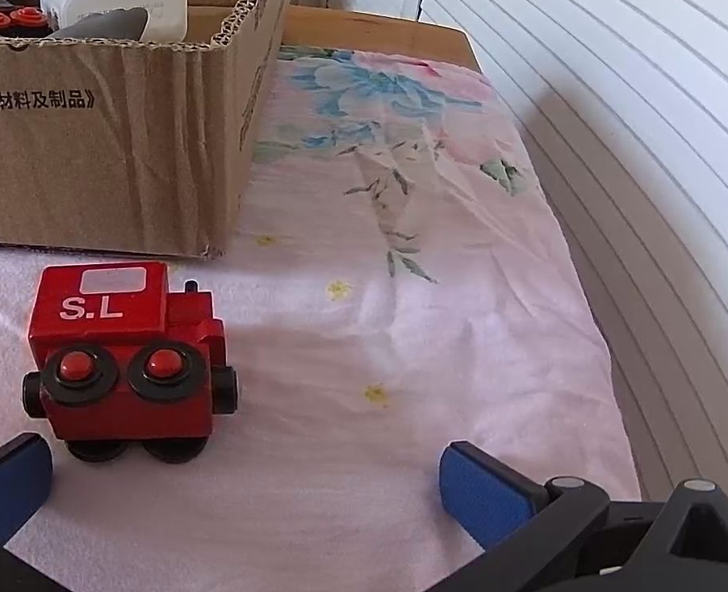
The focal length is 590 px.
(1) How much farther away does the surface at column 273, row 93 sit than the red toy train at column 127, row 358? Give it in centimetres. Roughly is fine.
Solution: about 15 centimetres
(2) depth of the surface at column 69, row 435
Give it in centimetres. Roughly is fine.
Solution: about 13 centimetres
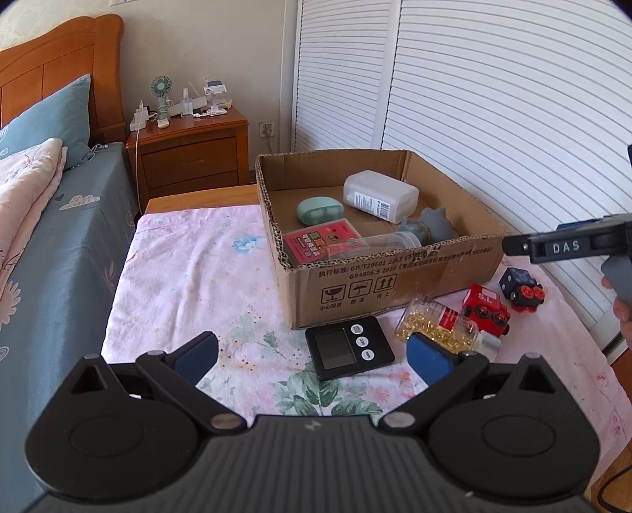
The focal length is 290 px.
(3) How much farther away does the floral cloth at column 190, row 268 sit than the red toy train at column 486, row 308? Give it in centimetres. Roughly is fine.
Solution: about 6 centimetres
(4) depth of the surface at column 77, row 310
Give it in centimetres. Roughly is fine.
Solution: about 38 centimetres
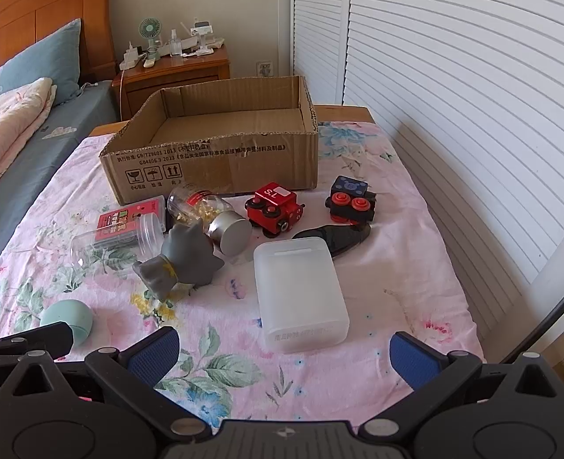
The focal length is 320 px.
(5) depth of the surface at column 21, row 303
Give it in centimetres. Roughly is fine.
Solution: about 27 centimetres
